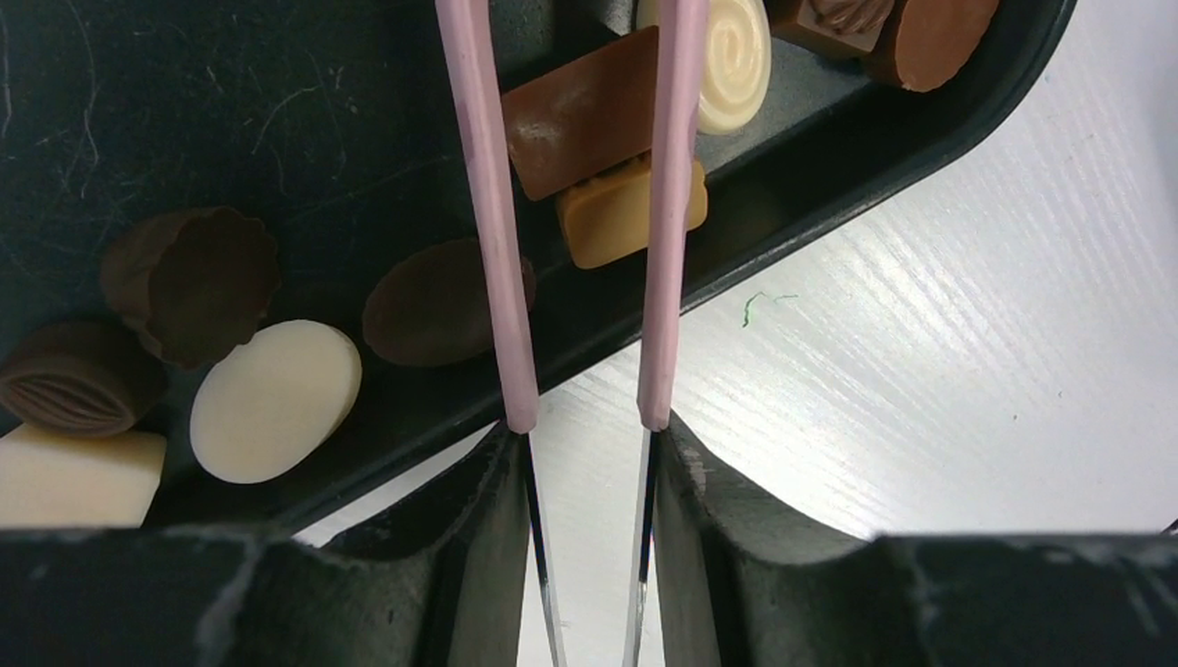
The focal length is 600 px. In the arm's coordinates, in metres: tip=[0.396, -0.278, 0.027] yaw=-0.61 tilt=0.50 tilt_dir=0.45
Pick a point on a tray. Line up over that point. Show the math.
Tray: pixel (256, 104)
Going straight down, the gripper lands at: (576, 381)
Error right in the image ≈ -0.060 m
Error up in the image ≈ 0.072 m
Image right, in the arm's axes = (cos(yaw), sin(yaw)) = (cos(-0.61), sin(-0.61)) = (0.820, -0.573)
Image up, in the arm's axes = (-sin(yaw), cos(yaw)) = (0.573, 0.820)
Move = error right × image right + error up × image up = -0.060 × (0.820, -0.573) + 0.072 × (0.573, 0.820) = (-0.008, 0.093) m
Target = tip + move = (0.396, -0.278) + (-0.008, 0.093) = (0.388, -0.185) m
Length of the move = √((-0.008)² + 0.093²) = 0.093 m
Lined up already (within 0.02 m)? 0.093 ≥ 0.02, so no
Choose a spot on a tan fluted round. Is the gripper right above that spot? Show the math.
Tan fluted round: pixel (738, 59)
Going straight down, the gripper lands at: (576, 381)
Error right in the image ≈ 0.033 m
Error up in the image ≈ 0.079 m
Image right, in the arm's axes = (cos(yaw), sin(yaw)) = (cos(-0.61), sin(-0.61)) = (0.820, -0.573)
Image up, in the arm's axes = (-sin(yaw), cos(yaw)) = (0.573, 0.820)
Move = error right × image right + error up × image up = 0.033 × (0.820, -0.573) + 0.079 × (0.573, 0.820) = (0.072, 0.046) m
Target = tip + move = (0.396, -0.278) + (0.072, 0.046) = (0.468, -0.232) m
Length of the move = √(0.072² + 0.046²) = 0.085 m
Lined up (within 0.02 m)? 0.085 ≥ 0.02, so no
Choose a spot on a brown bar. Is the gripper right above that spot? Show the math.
Brown bar: pixel (578, 114)
Going straight down, the gripper lands at: (576, 381)
Error right in the image ≈ -0.001 m
Error up in the image ≈ 0.070 m
Image right, in the arm's axes = (cos(yaw), sin(yaw)) = (cos(-0.61), sin(-0.61)) = (0.820, -0.573)
Image up, in the arm's axes = (-sin(yaw), cos(yaw)) = (0.573, 0.820)
Move = error right × image right + error up × image up = -0.001 × (0.820, -0.573) + 0.070 × (0.573, 0.820) = (0.039, 0.058) m
Target = tip + move = (0.396, -0.278) + (0.039, 0.058) = (0.435, -0.220) m
Length of the move = √(0.039² + 0.058²) = 0.070 m
Lined up (within 0.02 m)? 0.070 ≥ 0.02, so no
